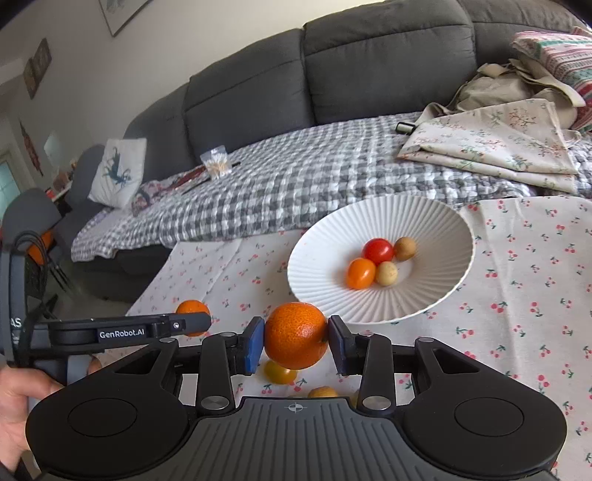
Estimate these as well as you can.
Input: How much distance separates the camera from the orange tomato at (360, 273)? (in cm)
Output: 29.2 centimeters.
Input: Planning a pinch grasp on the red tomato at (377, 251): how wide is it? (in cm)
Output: 3.6 centimeters.
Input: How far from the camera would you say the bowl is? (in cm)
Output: 30.8 centimeters.
